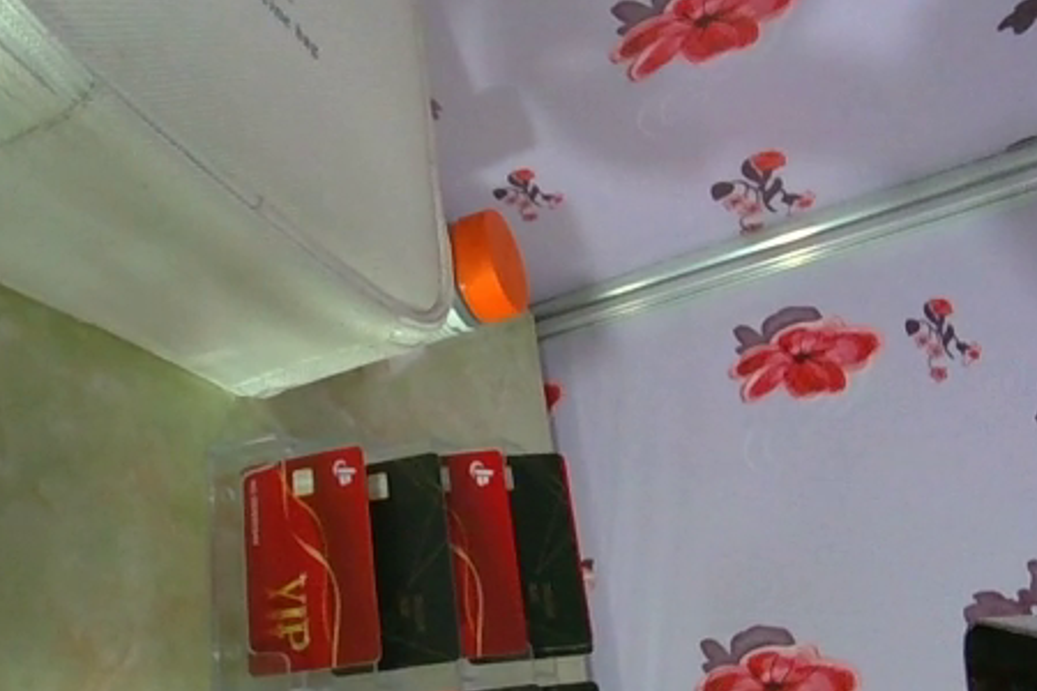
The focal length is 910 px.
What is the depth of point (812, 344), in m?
0.776
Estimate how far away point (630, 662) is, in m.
0.775
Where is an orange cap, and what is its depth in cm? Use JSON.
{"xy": [485, 266], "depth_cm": 40.8}
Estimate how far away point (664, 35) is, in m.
0.577
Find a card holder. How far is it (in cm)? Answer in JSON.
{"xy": [411, 678], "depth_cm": 35.0}
